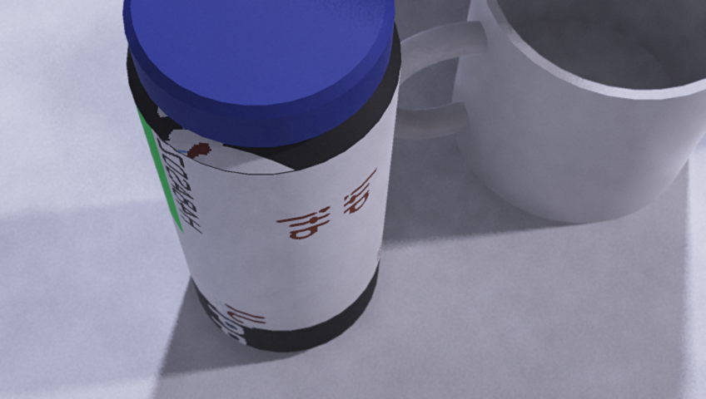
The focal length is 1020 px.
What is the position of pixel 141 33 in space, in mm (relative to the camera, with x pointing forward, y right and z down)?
(204, -42, -33)

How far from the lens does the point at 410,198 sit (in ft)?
1.155

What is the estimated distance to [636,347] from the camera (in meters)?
0.329

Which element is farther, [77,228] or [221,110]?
[77,228]

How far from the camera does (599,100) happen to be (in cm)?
28.1

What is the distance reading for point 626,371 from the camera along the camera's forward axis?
12.83 inches

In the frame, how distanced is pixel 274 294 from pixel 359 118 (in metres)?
0.076

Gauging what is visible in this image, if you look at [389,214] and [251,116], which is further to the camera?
[389,214]

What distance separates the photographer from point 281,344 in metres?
0.313

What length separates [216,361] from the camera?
0.325 meters

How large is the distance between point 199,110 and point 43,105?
187 mm

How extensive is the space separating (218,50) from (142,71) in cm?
1.6

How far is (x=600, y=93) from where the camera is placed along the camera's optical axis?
10.96 inches

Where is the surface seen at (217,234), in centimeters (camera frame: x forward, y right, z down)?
(24.6, -3.3, 0.9)

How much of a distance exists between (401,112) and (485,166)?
0.037 m

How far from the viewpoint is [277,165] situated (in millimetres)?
212

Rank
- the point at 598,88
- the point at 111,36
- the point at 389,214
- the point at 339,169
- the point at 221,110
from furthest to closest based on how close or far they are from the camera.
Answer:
the point at 111,36
the point at 389,214
the point at 598,88
the point at 339,169
the point at 221,110

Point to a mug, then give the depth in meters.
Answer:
(564, 117), 0.294 meters
